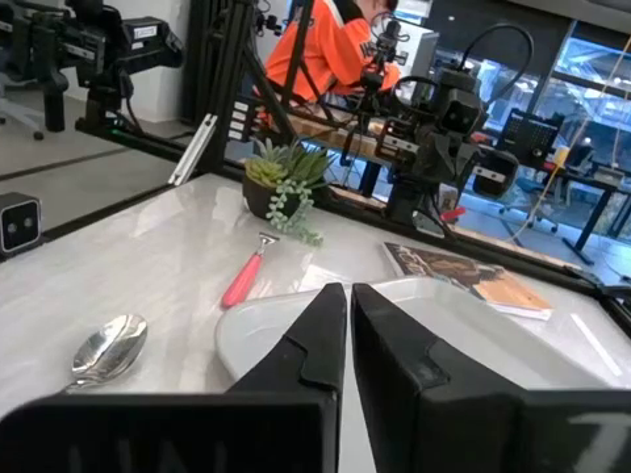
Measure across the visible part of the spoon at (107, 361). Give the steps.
Real span ≈ 3.3 cm
Edge pixels: (86, 340), (119, 374)
Apparent span = √((119 - 86)² + (374 - 340)²) = 47 px
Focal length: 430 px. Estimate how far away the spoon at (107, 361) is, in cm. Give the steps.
Distance = focal length × real span / apparent span = 430 × 3.3 / 47 = 30.2 cm
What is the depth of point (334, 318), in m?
0.083
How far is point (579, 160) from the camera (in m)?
4.449
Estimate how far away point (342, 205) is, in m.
0.762
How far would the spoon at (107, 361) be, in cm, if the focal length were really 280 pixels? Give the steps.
Distance = focal length × real span / apparent span = 280 × 3.3 / 47 = 19.7 cm
